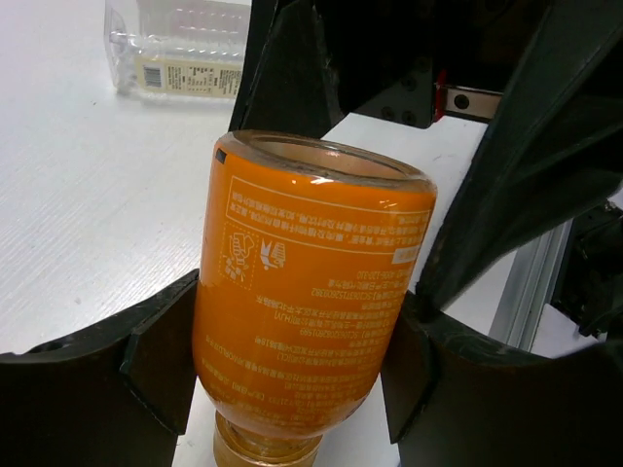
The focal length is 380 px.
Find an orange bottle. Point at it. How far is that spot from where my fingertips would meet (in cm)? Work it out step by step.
Where the fingertips would meet: pixel (290, 280), depth: about 14.9 cm
Orange bottle: pixel (316, 224), depth: about 8.2 cm
Ahead = object depth - fingertip depth = 8.2 - 14.9 = -6.7 cm
Right of the fingertips: about 0.8 cm
Down from the fingertips: about -2.0 cm
Total distance = sqrt(ahead^2 + right^2 + down^2) = sqrt((-6.7)^2 + 0.8^2 + (-2.0)^2) = 7.0 cm
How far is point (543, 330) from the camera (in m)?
0.423
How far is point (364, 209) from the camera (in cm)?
8.2
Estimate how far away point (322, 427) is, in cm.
10.4
